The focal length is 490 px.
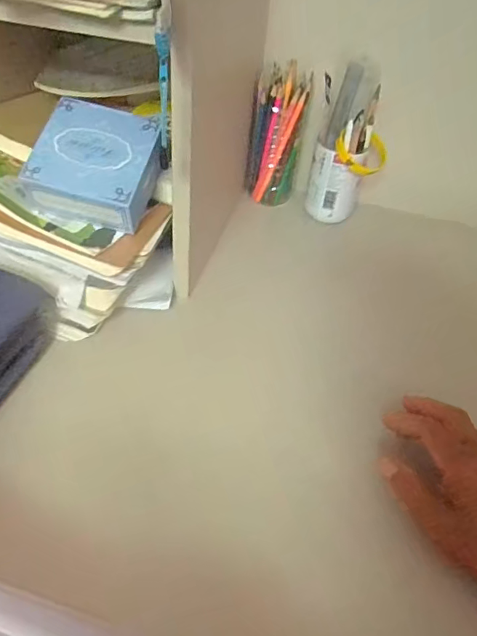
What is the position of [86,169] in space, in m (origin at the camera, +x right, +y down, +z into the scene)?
(-0.137, -0.134, 0.436)

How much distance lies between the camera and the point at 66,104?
0.458 metres

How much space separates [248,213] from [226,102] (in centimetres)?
15.9

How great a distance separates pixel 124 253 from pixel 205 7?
0.335m

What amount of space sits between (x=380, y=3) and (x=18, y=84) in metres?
0.421

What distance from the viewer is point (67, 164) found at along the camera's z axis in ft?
1.427

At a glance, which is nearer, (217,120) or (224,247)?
(217,120)

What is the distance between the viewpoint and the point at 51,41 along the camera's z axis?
1.759 feet

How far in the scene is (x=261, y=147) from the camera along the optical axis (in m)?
0.639

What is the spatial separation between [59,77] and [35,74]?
26 millimetres

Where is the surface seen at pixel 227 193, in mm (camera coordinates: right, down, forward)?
(-16, -182, 713)

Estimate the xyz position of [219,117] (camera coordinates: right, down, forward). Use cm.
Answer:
(-2.5, -27.3, 66.0)

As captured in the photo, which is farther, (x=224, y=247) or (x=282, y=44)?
(x=224, y=247)

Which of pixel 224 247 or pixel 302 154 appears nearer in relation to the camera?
pixel 302 154

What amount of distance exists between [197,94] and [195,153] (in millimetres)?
76

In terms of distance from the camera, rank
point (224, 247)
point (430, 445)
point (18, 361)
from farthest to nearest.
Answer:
1. point (224, 247)
2. point (18, 361)
3. point (430, 445)

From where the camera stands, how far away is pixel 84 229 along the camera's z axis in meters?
0.462

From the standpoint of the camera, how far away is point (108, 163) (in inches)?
17.25

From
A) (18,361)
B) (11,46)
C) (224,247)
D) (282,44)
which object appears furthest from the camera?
(224,247)

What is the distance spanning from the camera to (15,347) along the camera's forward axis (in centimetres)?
41.4

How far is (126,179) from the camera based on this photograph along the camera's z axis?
43.1cm

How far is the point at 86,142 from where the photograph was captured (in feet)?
1.456

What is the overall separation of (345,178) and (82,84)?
13.07 inches
